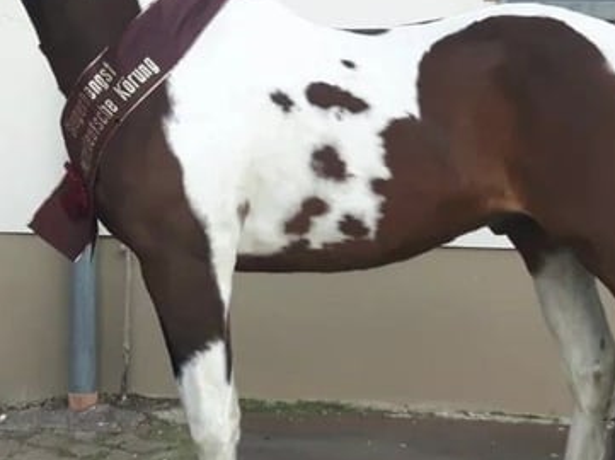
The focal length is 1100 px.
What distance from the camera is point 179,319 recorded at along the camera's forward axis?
270cm

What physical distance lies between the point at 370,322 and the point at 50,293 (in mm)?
1340

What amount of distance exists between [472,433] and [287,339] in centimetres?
84

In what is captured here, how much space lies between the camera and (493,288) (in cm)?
443

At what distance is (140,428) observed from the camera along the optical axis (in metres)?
4.33

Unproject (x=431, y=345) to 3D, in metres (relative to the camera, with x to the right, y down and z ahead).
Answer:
(0.51, 0.47, 4.48)

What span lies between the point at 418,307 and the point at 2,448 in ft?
5.59

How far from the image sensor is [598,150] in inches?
110

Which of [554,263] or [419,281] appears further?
[419,281]

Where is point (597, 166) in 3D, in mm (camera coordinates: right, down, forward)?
(739, -163, 2796)

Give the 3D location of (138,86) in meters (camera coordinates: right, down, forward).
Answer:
(-0.41, -0.35, 2.67)

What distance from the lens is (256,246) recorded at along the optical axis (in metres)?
2.85

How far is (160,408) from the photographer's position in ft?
14.9

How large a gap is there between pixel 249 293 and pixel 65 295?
771 mm

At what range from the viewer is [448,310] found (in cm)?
446

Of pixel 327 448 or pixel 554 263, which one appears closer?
pixel 554 263

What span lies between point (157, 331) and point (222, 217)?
1.97 metres

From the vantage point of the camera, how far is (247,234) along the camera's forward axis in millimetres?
2829

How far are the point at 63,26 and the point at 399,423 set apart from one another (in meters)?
2.30

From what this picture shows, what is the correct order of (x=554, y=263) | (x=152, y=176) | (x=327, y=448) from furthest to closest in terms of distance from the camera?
(x=327, y=448) > (x=554, y=263) > (x=152, y=176)

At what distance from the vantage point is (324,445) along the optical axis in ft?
13.6

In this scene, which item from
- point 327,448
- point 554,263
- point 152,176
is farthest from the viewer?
point 327,448

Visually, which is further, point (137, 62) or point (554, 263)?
point (554, 263)
